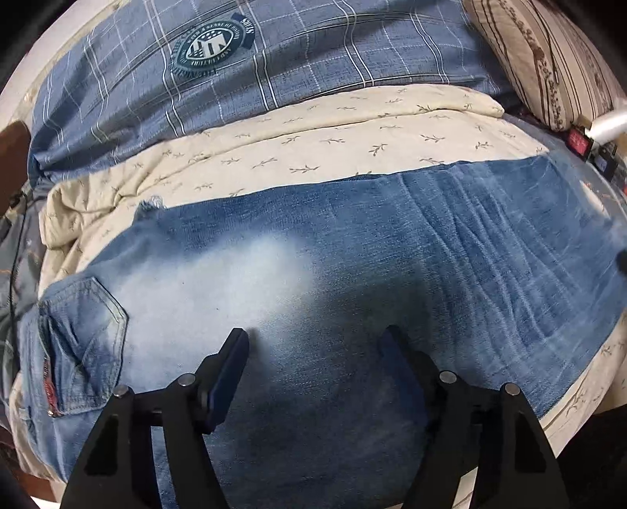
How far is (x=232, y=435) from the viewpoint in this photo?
3.58 inches

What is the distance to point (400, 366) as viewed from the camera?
0.086 m

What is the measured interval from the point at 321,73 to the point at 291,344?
39.2 cm

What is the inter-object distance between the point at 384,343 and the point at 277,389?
0.054 m

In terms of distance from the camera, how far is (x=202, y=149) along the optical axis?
0.283m

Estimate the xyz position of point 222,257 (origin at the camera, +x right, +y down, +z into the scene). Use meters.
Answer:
(-0.059, -0.007, 0.149)

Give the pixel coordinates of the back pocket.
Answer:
(82,337)

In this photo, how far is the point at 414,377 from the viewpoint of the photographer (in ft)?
0.243

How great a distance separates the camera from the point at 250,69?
268 mm

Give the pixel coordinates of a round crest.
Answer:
(212, 43)

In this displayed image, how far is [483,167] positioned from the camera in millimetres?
147

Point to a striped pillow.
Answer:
(549, 59)

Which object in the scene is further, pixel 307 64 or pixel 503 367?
pixel 307 64

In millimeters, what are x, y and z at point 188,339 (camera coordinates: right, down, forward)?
(-75, 42, 126)

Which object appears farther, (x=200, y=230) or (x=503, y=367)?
(x=200, y=230)

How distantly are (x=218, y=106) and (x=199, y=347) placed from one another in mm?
365

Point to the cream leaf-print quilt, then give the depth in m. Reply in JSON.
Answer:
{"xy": [333, 137], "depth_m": 0.227}

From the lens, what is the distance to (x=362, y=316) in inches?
4.50

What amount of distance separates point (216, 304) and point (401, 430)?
0.121 meters

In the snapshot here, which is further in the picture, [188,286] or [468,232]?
[188,286]

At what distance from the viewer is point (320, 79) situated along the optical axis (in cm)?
29.3
